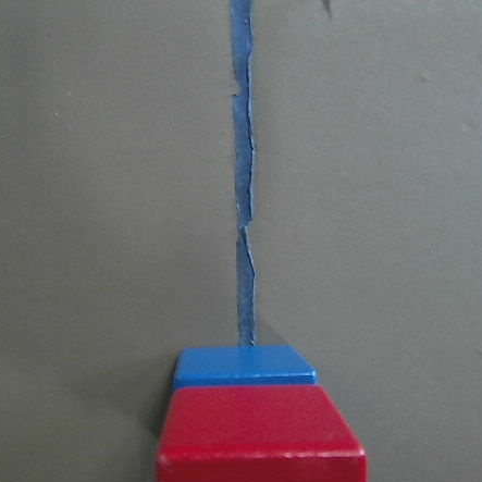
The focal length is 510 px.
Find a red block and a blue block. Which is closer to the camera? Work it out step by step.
Red block: at (260, 452), depth ≈ 12.3 cm
Blue block: at (244, 363), depth ≈ 18.9 cm
Compare the depths: 12.3 < 18.9
Answer: red block
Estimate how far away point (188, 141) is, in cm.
22.0
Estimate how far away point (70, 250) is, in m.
0.22
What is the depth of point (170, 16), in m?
0.22
